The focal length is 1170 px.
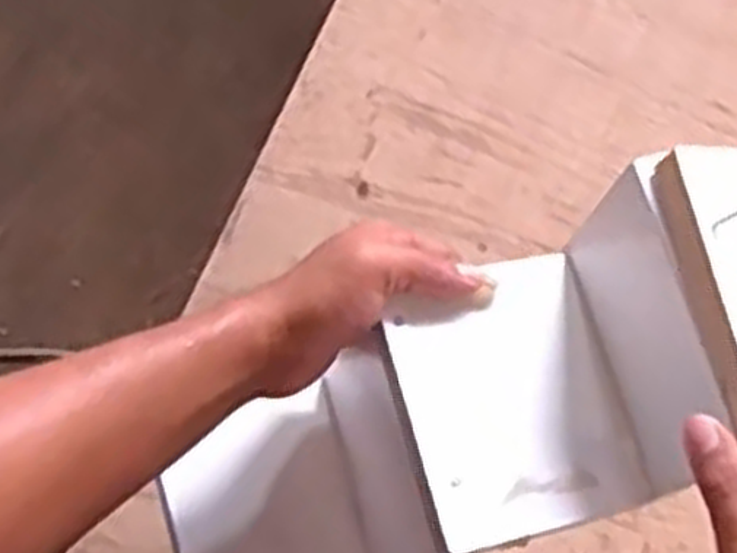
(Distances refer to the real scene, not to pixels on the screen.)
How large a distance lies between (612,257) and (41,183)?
1.121 meters

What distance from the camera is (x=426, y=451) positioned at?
55.0 centimetres

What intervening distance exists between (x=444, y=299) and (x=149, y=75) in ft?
3.615

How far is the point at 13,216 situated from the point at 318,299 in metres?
1.102

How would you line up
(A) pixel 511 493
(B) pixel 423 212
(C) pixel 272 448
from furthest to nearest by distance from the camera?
(B) pixel 423 212, (C) pixel 272 448, (A) pixel 511 493

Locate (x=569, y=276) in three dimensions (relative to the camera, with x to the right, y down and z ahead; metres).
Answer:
(0.105, 0.000, 0.600)

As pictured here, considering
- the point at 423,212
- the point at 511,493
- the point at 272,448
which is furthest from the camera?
the point at 423,212

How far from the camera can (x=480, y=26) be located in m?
0.863

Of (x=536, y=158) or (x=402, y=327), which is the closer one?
(x=402, y=327)

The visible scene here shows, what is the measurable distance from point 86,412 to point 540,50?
19.08 inches

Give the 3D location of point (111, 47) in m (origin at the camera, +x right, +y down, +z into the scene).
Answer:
(-0.340, -0.304, 1.582)

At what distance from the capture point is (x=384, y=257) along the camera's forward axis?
0.557 m

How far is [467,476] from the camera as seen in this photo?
55.0cm

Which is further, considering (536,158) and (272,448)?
(536,158)

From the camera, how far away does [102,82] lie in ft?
5.196

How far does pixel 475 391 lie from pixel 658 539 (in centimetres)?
28.4

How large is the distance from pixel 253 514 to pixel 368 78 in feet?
1.161

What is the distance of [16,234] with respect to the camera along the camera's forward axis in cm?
156.8

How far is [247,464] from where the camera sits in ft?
2.124

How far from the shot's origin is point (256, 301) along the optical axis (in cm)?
56.2

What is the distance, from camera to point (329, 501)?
0.654 m

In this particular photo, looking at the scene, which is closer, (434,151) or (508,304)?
(508,304)

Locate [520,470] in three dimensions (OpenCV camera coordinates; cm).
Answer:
(7.3, 9.3, 55.3)
